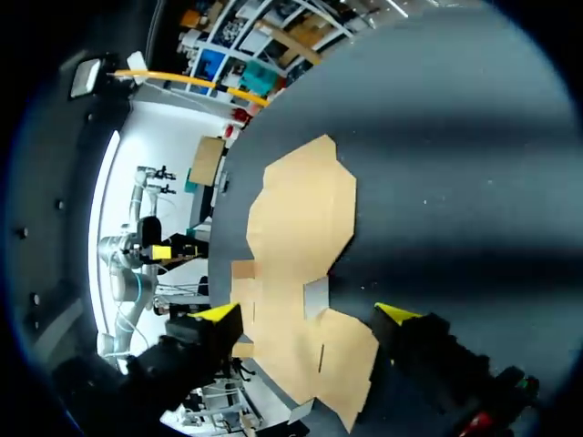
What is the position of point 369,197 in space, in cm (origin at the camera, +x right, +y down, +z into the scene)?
(6.4, -3.6, 18.1)

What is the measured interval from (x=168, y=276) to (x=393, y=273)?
10.398 feet

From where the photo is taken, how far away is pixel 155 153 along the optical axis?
2234 mm

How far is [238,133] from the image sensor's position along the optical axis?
3.12 metres

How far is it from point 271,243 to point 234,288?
169 mm

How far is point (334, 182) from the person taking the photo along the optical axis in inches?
8.56

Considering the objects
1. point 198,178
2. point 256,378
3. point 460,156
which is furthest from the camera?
point 256,378

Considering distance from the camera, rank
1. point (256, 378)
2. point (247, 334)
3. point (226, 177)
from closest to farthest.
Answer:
point (247, 334), point (226, 177), point (256, 378)

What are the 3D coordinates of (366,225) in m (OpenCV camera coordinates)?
(0.060, -0.008, 0.180)

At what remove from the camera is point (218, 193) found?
74.6 centimetres

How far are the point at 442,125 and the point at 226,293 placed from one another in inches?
23.27

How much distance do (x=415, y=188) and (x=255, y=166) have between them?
0.38m

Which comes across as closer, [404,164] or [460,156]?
[460,156]

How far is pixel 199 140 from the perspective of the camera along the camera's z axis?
272.4cm

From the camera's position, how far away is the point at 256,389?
6.443ft

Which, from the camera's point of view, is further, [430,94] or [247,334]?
[247,334]

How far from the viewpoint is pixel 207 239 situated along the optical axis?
256.9 centimetres

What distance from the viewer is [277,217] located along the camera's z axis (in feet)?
1.02

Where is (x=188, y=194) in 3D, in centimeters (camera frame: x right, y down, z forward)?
(-192.3, -64.6, 267.8)

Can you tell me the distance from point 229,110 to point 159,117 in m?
1.34

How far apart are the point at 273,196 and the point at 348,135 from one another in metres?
0.17

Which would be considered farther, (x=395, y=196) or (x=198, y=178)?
(x=198, y=178)

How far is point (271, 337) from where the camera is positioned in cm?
29.0
